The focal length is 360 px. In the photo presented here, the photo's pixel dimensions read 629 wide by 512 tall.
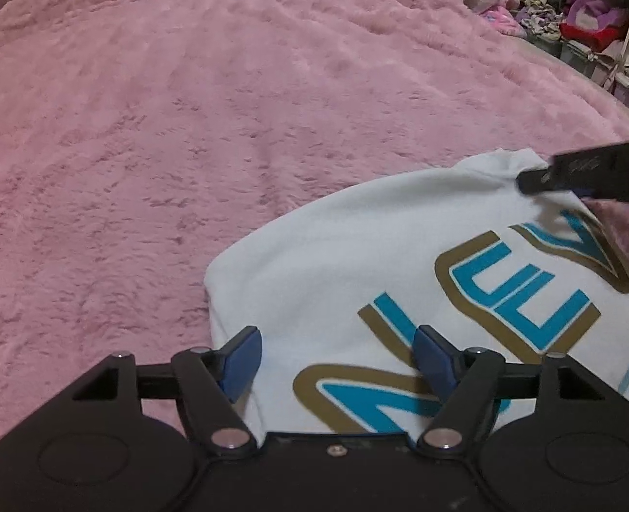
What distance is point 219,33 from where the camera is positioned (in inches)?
19.13

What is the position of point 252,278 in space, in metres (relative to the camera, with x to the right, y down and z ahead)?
(-0.031, 0.011, 0.176)

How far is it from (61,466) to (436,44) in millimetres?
598

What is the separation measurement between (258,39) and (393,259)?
1.424ft

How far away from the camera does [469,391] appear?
7.6 centimetres

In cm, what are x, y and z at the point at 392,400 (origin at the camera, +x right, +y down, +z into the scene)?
(3.0, 5.7, 13.3)

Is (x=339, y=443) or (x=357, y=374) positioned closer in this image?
(x=339, y=443)

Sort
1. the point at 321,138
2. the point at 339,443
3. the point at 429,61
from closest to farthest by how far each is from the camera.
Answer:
1. the point at 339,443
2. the point at 321,138
3. the point at 429,61

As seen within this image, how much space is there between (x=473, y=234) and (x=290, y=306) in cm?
10.9

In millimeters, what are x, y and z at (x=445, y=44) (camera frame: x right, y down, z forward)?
(195, -324, 459)

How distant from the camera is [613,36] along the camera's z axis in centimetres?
107.9

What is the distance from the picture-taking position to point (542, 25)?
1.463 m

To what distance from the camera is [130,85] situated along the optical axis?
36.5 centimetres

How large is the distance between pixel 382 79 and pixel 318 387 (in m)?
0.345

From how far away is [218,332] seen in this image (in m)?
0.160

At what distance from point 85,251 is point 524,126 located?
15.48 inches

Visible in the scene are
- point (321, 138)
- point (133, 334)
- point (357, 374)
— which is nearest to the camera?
point (357, 374)

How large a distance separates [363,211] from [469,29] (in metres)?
0.723

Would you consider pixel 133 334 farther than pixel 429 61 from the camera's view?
No

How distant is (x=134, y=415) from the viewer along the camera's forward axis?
64 millimetres

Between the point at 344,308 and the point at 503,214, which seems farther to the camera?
the point at 503,214

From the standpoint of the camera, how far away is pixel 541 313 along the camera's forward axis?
15.4 centimetres

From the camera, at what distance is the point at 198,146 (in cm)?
27.4
